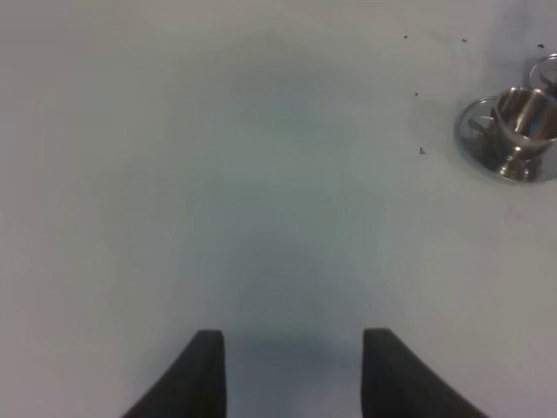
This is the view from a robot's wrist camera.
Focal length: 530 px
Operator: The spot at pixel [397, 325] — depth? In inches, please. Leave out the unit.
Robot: 15.7
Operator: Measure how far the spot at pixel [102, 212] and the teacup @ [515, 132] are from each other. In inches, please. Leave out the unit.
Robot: 14.5
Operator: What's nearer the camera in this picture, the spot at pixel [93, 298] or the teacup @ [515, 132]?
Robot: spot at pixel [93, 298]
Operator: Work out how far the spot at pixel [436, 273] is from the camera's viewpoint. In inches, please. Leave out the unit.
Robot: 16.6
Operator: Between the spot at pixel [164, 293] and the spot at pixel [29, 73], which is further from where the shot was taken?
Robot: spot at pixel [29, 73]
